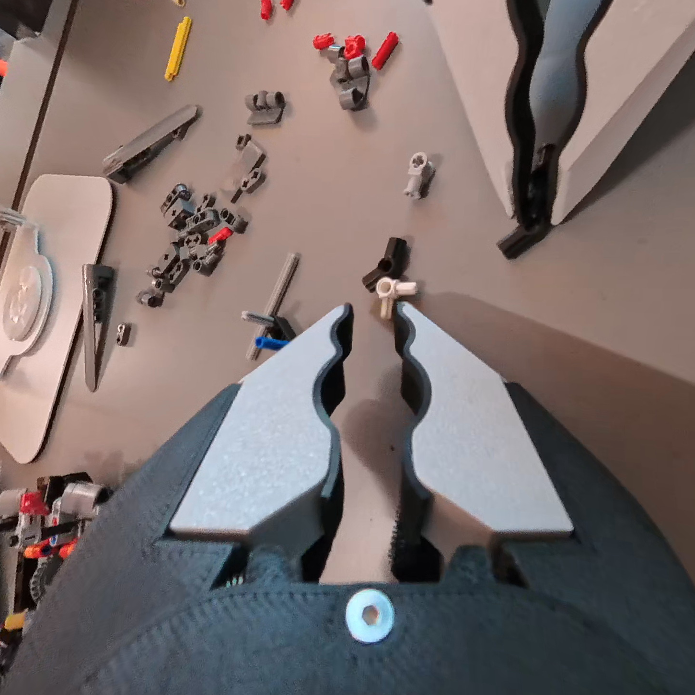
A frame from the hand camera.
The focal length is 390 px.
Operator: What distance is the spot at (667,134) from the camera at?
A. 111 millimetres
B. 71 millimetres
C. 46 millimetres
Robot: A. 111 millimetres
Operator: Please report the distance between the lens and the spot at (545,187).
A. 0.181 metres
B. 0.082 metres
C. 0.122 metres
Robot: C. 0.122 metres
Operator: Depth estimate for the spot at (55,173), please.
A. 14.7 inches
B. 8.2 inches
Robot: A. 14.7 inches
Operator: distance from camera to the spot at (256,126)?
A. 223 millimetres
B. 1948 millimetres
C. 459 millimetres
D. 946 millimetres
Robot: A. 223 millimetres
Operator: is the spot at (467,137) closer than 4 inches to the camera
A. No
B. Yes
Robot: A. No
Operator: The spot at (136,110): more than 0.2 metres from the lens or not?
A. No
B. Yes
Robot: B. Yes
